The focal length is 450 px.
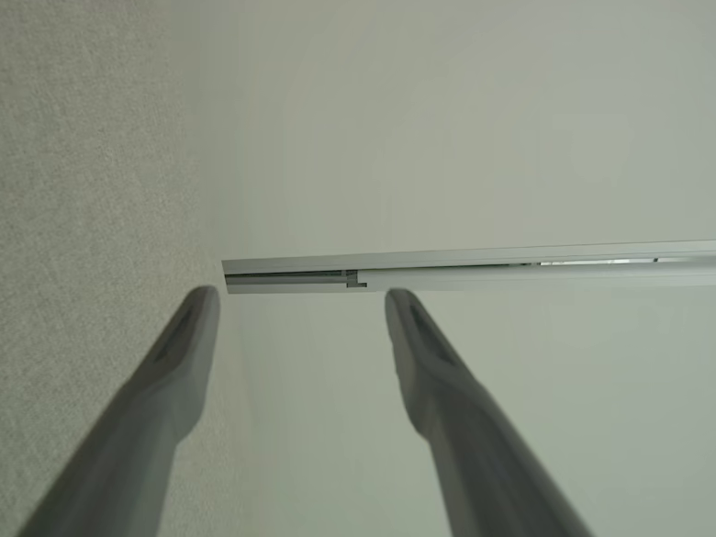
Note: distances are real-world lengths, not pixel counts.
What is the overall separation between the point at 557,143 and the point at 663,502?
821mm

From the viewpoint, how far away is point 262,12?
1.963 feet

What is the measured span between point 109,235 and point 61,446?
0.103 meters

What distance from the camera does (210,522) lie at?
1.098 feet

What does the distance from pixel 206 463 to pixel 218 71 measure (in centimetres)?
53.1

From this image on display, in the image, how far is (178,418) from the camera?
75mm

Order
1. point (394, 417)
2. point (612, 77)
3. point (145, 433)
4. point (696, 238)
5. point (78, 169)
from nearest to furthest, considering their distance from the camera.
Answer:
point (145, 433) < point (78, 169) < point (612, 77) < point (696, 238) < point (394, 417)

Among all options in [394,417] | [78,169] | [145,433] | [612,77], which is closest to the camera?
[145,433]

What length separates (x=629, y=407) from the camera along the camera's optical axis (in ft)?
2.906

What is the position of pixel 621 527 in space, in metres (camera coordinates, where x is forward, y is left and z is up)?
(1.019, -0.581, -0.572)

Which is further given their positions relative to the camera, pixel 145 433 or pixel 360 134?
pixel 360 134

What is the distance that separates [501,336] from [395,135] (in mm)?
408

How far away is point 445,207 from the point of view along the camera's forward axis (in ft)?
2.366

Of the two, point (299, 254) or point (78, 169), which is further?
point (299, 254)

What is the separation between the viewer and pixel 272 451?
0.953m

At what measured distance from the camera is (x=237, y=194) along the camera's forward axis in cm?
70.8

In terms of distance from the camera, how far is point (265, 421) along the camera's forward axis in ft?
3.020

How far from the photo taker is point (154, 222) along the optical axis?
0.892 feet

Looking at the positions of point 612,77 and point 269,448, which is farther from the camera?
point 269,448

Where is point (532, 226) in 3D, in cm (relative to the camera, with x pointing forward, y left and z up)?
(73.5, -27.4, 6.7)

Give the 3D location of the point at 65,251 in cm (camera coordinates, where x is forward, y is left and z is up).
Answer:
(18.7, 12.9, 0.7)

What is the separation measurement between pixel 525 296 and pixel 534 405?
239 mm

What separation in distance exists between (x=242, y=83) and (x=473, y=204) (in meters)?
0.392
